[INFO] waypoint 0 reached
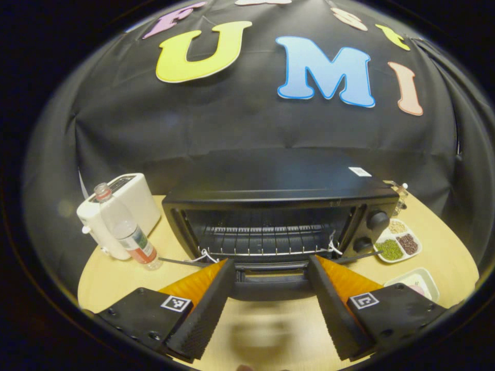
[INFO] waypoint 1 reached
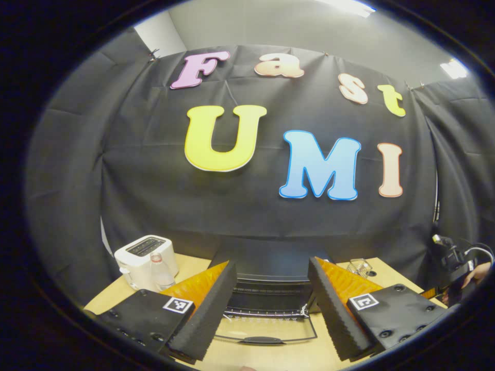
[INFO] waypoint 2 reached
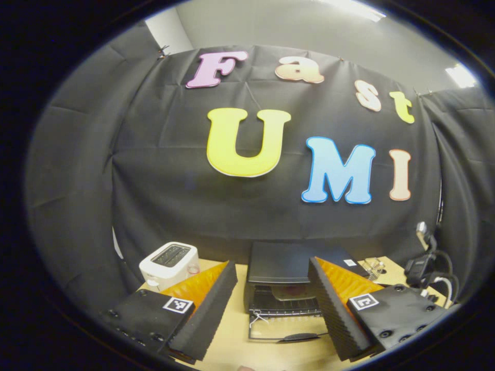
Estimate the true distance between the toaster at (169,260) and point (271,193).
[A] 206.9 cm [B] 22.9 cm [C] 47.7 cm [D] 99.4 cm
[C] 47.7 cm
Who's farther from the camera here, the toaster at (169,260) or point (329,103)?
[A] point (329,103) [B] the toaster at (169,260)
[A] point (329,103)
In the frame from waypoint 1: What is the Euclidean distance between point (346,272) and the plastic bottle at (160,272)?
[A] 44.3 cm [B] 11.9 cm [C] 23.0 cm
[A] 44.3 cm
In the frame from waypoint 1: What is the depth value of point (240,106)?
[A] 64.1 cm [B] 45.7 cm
[A] 64.1 cm
